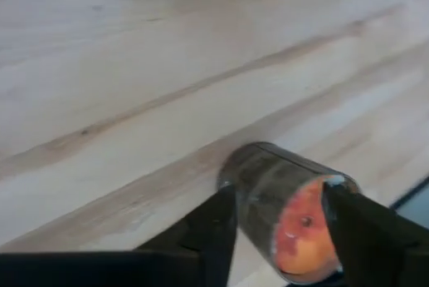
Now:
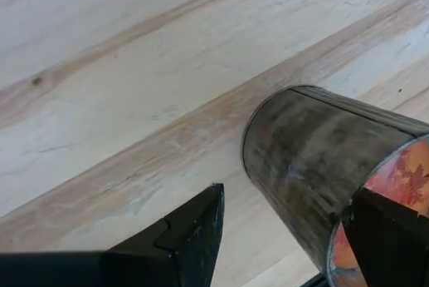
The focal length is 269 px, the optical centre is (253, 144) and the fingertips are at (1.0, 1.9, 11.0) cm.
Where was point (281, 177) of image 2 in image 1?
[245, 200]
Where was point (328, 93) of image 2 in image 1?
[277, 148]
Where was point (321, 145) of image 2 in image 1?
[269, 179]
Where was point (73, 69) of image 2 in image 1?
[110, 125]
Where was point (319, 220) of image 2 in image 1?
[265, 223]
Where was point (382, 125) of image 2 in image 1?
[302, 168]
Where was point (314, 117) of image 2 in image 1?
[267, 163]
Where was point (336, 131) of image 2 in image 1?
[278, 171]
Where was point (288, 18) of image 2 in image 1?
[252, 98]
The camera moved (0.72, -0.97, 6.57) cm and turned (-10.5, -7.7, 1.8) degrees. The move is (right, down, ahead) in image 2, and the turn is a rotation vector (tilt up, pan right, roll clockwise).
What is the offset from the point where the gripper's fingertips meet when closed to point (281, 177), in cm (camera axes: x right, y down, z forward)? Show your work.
Same point in image 1: (245, 200)
Lens distortion: small
Corrected for the turn = (245, 200) rotated by (10.5, 7.7, -1.8) degrees = (282, 150)
Shift in y = 150 - 177 = -27 px
Pixels from centre = 150 - 144 = 6 px
Depth = (focal length * move down - pixels from centre * move ahead) / shift = (269 * (-0.97) - 6 * 6.57) / (-27) = (-260.93 - 39.42) / (-27) = -300.35 / (-27) = 11.1 cm
Right of the camera = (x - centre x) * depth / focal length = (281 - 253) * 11.1 / 269 = 1.2 cm
Down from the camera = (y - centre y) * depth / focal length = (177 - 144) * 11.1 / 269 = 1.4 cm
From the fingertips = (right, down, depth) - fingertips = (1.2, 1.4, 11.1) - (1.0, 1.9, 11.0) = (0.2, -0.5, 0.1) cm
Would closing now pinch that exact spot? yes
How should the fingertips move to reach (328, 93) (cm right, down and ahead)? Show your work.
Same point in image 1: (277, 148)
Lens distortion: small
Corrected for the turn = (277, 148) rotated by (10.5, 7.7, -1.8) degrees = (314, 96)
Shift in x = 314 - 328 = -14 px
Pixels from centre = 314 - 253 = 61 px
Depth = (focal length * move right - pixels from centre * move ahead) / shift = (269 * 0.72 - 61 * 6.57) / (-14) = (193.68 - 400.77) / (-14) = -207.09 / (-14) = 14.8 cm
Right of the camera = (x - centre x) * depth / focal length = (328 - 253) * 14.8 / 269 = 4.1 cm
Down from the camera = (y - centre y) * depth / focal length = (93 - 144) * 14.8 / 269 = -2.8 cm
From the fingertips = (right, down, depth) - fingertips = (4.1, -2.8, 14.8) - (1.0, 1.9, 11.0) = (3.1, -4.7, 3.8) cm
Would closing now pinch that exact spot? no
